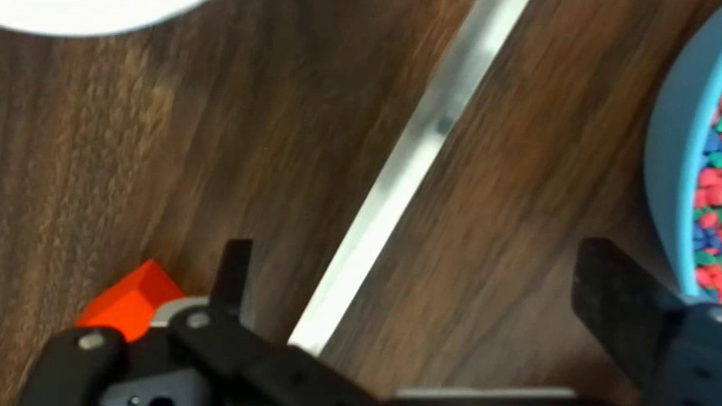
Range to the spot at column 552, row 317?
A: 24.2 centimeters
B: 5.9 centimeters
C: 49.0 centimeters
D: 12.0 centimeters

A

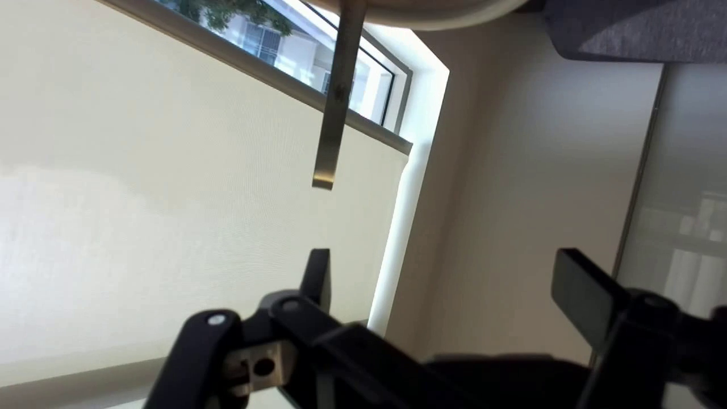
Range to the spot at column 280, row 172?
A: 162.7 centimeters
B: 89.2 centimeters

B

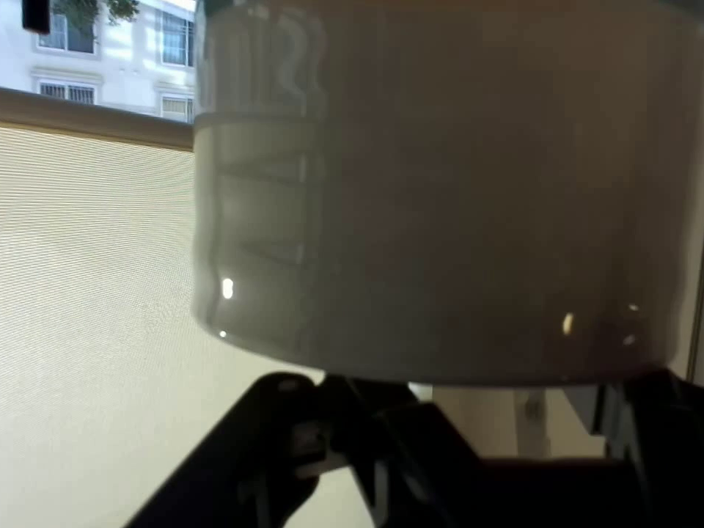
Range to the spot at column 515, row 230?
A: 99.7 centimeters
B: 20.7 centimeters
C: 9.4 centimeters
D: 45.4 centimeters

C

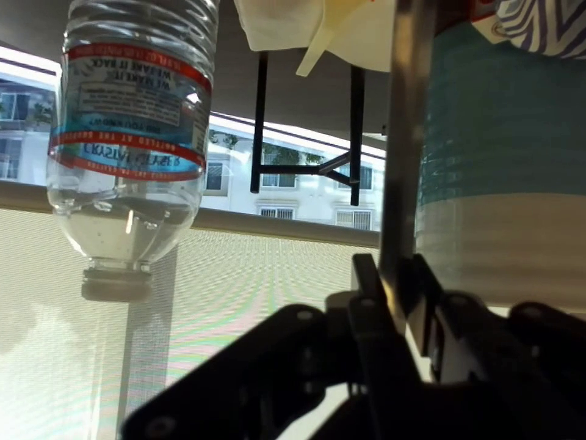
Range to the spot at column 175, row 47?
A: 8.5 centimeters
B: 85.2 centimeters
C: 39.5 centimeters
D: 18.3 centimeters

D

